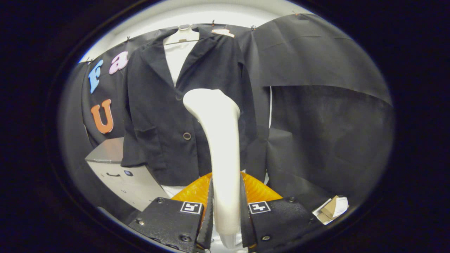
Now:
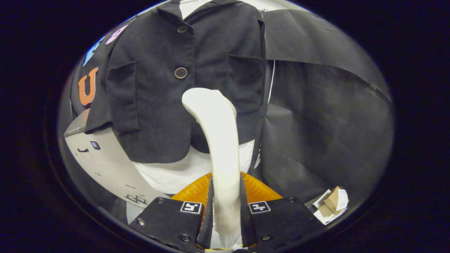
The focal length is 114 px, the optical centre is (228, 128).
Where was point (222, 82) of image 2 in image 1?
hidden
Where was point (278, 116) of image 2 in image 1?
[280, 139]
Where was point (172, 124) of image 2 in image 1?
[187, 164]
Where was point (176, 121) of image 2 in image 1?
[189, 162]
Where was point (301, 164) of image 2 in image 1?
[305, 179]
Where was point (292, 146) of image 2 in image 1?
[294, 164]
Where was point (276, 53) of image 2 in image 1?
[271, 78]
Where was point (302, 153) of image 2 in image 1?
[304, 169]
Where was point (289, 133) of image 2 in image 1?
[290, 152]
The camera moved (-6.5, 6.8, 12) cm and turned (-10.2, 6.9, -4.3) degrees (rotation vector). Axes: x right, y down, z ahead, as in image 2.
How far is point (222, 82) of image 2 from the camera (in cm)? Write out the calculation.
In image 1: hidden, so can't triangulate
Depth ~ 20.2 cm
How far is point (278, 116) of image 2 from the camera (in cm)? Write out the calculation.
In image 1: (280, 139)
Lens distortion: too large to triangulate
Depth ~ 79.3 cm
